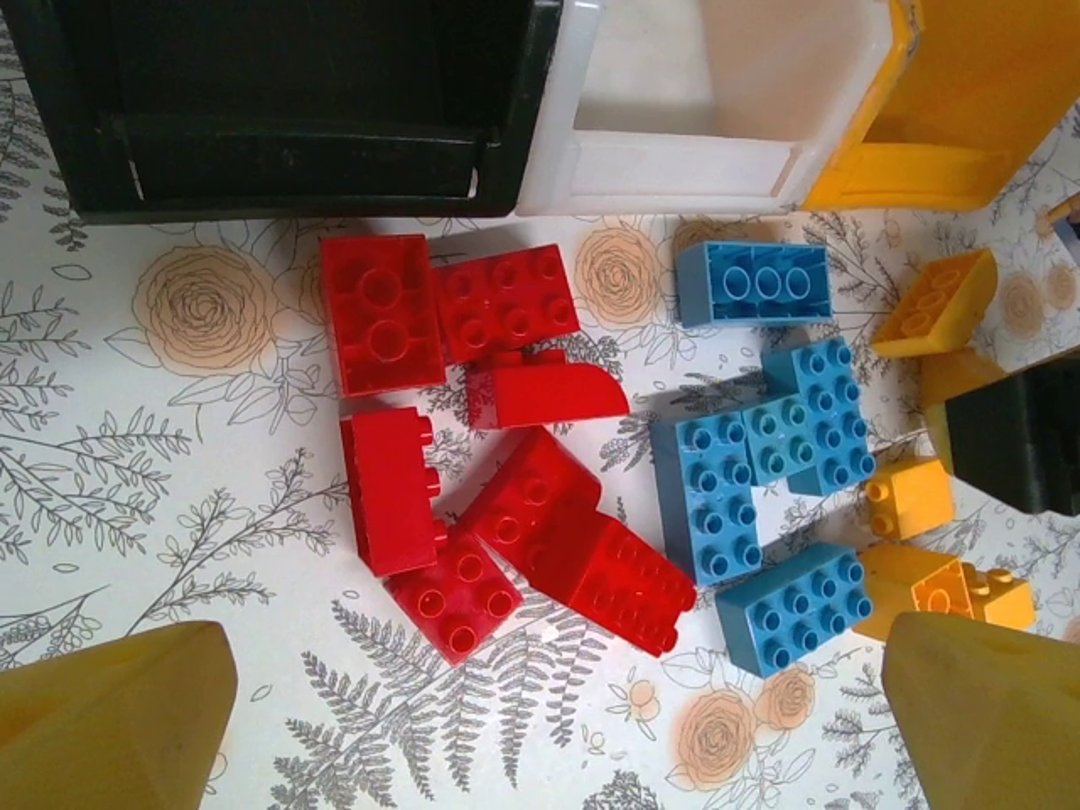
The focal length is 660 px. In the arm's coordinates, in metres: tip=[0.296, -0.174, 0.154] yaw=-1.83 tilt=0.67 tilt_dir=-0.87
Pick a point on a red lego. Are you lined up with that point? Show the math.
Red lego: pixel (377, 277)
Spot straight below the gripper: (402, 553)
Error right in the image ≈ -0.007 m
Error up in the image ≈ 0.083 m
Image right, in the arm's axes = (cos(yaw), sin(yaw)) = (cos(-1.83), sin(-1.83)) = (-0.256, -0.967)
Image up, in the arm's axes = (-sin(yaw), cos(yaw)) = (0.967, -0.256)
Move = error right · image right + error up · image up = -0.007 · (-0.256, -0.967) + 0.083 · (0.967, -0.256) = (0.082, -0.014) m
New position = tip + move = (0.296, -0.174) + (0.082, -0.014) = (0.378, -0.188) m
Length of the move = √(0.082² + (-0.014)²) = 0.083 m
Lined up (within 0.02 m)? 0.083 ≥ 0.02, so no
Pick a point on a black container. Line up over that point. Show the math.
Black container: pixel (275, 102)
Spot straight below the gripper: (402, 553)
Error right in the image ≈ -0.037 m
Error up in the image ≈ 0.141 m
Image right, in the arm's axes = (cos(yaw), sin(yaw)) = (cos(-1.83), sin(-1.83)) = (-0.256, -0.967)
Image up, in the arm's axes = (-sin(yaw), cos(yaw)) = (0.967, -0.256)
Move = error right · image right + error up · image up = -0.037 · (-0.256, -0.967) + 0.141 · (0.967, -0.256) = (0.146, 0.000) m
New position = tip + move = (0.296, -0.174) + (0.146, 0.000) = (0.442, -0.174) m
Length of the move = √(0.146² + 0.000²) = 0.146 m
Lined up before the move (within 0.02 m)? 0.146 ≥ 0.02, so no
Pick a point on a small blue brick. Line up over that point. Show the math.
Small blue brick: pixel (800, 603)
Spot straight below the gripper: (402, 553)
Error right in the image ≈ 0.165 m
Error up in the image ≈ -0.033 m
Image right, in the arm's axes = (cos(yaw), sin(yaw)) = (cos(-1.83), sin(-1.83)) = (-0.256, -0.967)
Image up, in the arm's axes = (-sin(yaw), cos(yaw)) = (0.967, -0.256)
Move = error right · image right + error up · image up = 0.165 · (-0.256, -0.967) + (-0.033) · (0.967, -0.256) = (-0.074, -0.151) m
New position = tip + move = (0.296, -0.174) + (-0.074, -0.151) = (0.222, -0.325) m
Length of the move = √((-0.074)² + (-0.151)²) = 0.168 m
Lined up before the move (within 0.02 m)? 0.168 ≥ 0.02, so no
